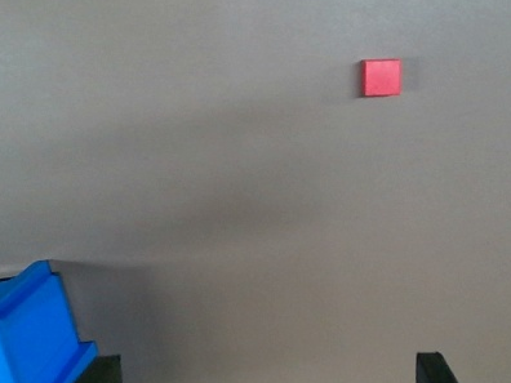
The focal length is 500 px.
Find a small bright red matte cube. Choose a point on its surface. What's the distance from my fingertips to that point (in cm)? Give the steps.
Where the fingertips would meet: pixel (269, 363), depth ≈ 16.4 cm
Small bright red matte cube: pixel (381, 72), depth ≈ 50.3 cm
Forward = object depth - fingertip depth = 50.3 - 16.4 = 33.9 cm
Right of the fingertips ≈ 9.0 cm
Down from the fingertips ≈ -16.9 cm
Distance = sqrt(forward^2 + right^2 + down^2) = sqrt(33.9^2 + 9.0^2 + (-16.9)^2) = 38.9 cm
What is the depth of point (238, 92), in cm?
53.5
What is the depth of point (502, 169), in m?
0.550
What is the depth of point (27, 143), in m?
0.556
